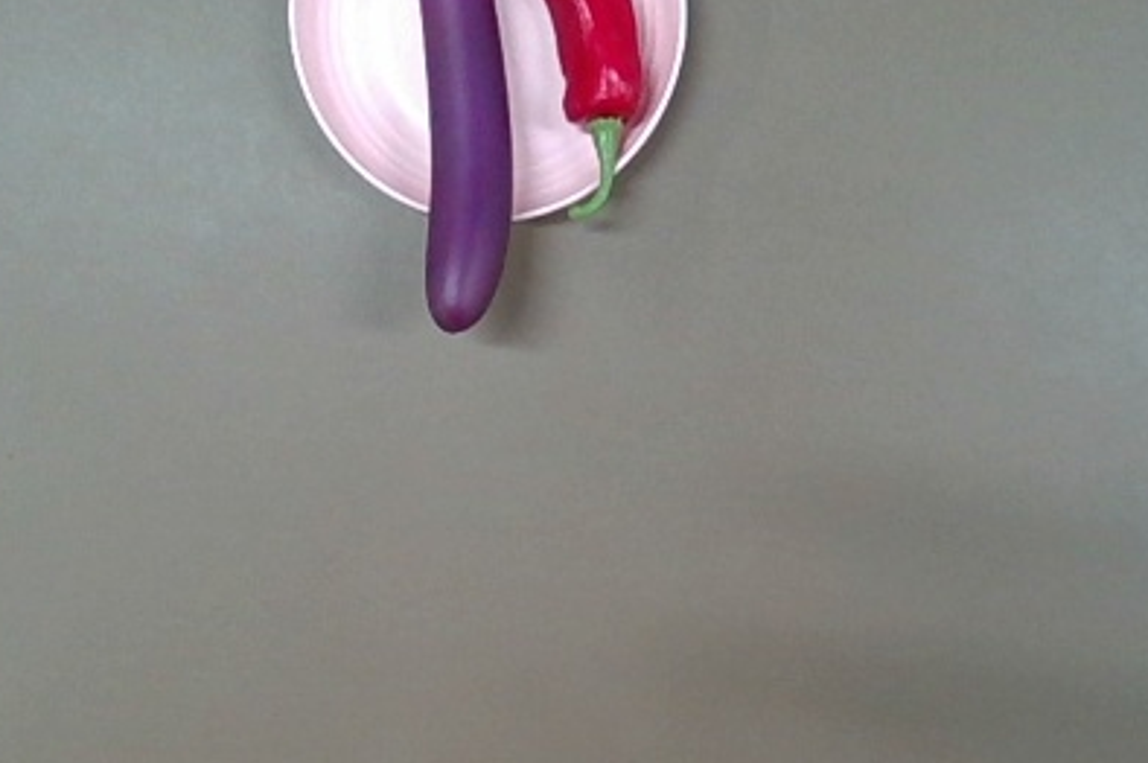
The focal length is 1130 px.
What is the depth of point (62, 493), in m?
0.64
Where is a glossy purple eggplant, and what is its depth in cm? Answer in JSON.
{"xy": [467, 97], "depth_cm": 53.1}
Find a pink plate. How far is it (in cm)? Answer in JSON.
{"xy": [359, 53], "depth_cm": 58.1}
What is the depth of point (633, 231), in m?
0.60
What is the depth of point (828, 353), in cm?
61.1
